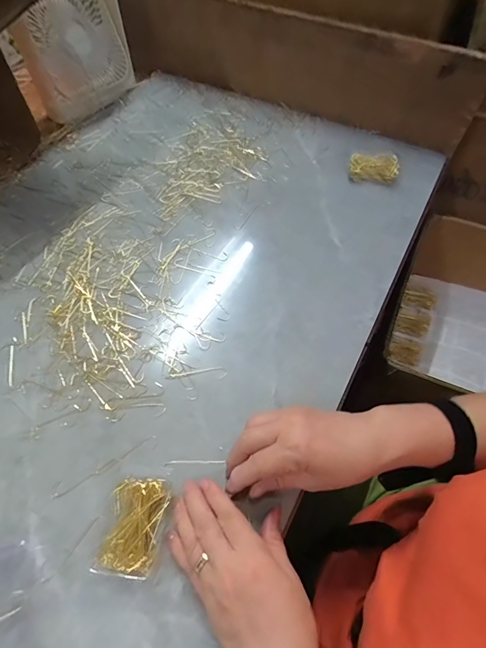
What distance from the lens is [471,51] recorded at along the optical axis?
53.1cm

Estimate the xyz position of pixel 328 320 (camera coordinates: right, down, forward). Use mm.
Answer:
(105, -4, 451)

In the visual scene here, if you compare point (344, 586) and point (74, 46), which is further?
point (74, 46)

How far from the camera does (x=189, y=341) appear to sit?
1.421 ft

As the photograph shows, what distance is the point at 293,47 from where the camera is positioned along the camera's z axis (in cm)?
69.1

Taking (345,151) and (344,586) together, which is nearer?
(344,586)

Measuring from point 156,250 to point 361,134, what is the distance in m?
0.414

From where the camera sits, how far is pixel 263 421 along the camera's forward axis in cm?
33.1

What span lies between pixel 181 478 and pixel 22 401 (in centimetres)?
19.1

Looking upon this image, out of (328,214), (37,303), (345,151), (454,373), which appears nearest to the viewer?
(37,303)

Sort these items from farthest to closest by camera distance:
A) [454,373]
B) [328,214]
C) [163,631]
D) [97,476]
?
[454,373]
[328,214]
[97,476]
[163,631]

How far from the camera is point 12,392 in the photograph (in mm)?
398

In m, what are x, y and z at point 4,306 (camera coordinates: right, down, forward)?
(-0.296, -0.022, 0.461)

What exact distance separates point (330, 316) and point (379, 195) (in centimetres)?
24.9

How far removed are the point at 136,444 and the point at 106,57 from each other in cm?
75.2

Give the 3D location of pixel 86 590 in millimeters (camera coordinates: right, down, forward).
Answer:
(-129, 219, 306)

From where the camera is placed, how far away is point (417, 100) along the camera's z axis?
612mm

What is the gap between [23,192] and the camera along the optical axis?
0.582 m

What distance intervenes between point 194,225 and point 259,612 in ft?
1.481

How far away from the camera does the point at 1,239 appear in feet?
1.726

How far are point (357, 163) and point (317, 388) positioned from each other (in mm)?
397

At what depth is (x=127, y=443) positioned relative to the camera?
0.369 m

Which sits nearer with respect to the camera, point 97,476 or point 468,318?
point 97,476
